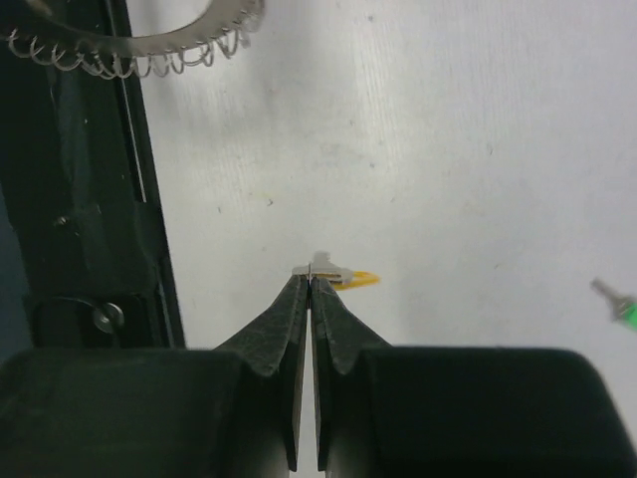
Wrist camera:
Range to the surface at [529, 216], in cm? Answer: 36.3 centimetres
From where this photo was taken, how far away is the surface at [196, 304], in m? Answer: 0.388 metres
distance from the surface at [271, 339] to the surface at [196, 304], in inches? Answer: 12.7 inches
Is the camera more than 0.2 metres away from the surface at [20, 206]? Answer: Yep
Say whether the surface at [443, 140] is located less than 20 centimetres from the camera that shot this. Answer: Nope
